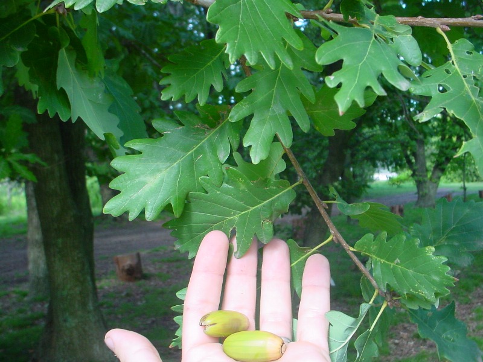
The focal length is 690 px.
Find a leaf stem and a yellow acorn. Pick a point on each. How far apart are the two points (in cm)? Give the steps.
Leaf stem: at (313, 250), depth ≈ 43.3 cm
Yellow acorn: at (224, 323), depth ≈ 41.7 cm
Gap in the image plane ≈ 6.9 cm
Depth gap = 43.3 - 41.7 = 1.6 cm
Total distance = sqrt(gap in the image plane^2 + depth gap^2) = sqrt(6.9^2 + 1.6^2) = 7.1 cm
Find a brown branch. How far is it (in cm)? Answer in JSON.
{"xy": [323, 206], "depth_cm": 41.3}
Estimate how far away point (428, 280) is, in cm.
38.4
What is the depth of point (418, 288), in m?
0.384
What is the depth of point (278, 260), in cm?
44.1
